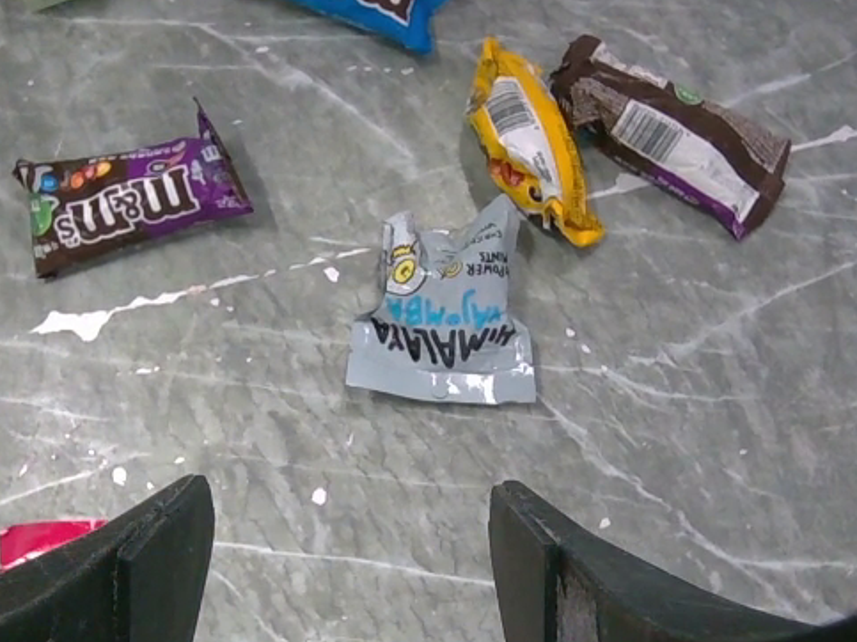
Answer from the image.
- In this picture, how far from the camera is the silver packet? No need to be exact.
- about 325 mm
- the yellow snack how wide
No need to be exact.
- about 40 mm
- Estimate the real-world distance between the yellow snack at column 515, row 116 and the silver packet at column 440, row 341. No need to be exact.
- about 114 mm
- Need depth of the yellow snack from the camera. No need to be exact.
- about 331 mm
